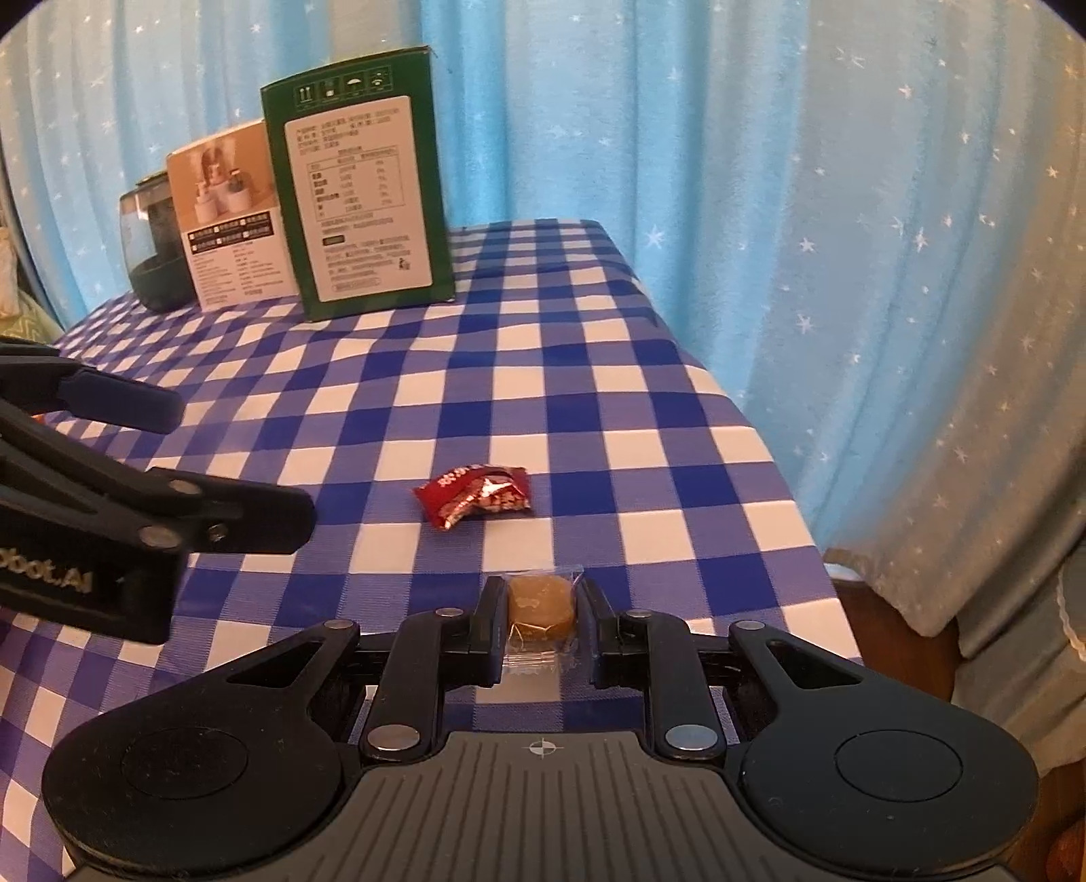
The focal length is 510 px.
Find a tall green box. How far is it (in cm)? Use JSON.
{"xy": [352, 133], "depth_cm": 28.1}
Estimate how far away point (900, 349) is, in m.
0.595
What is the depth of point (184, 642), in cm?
16.7
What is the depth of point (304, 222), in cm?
32.0
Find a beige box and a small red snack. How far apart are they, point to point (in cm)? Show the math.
Beige box: at (220, 179), depth ≈ 35.0 cm
Small red snack: at (454, 494), depth ≈ 21.1 cm
Gap across the image ≈ 38.8 cm
Depth gap = 35.0 - 21.1 = 13.9 cm
Straight-line distance = √(gap across the image² + depth gap²) = √(38.8² + 13.9²) = 41.2 cm
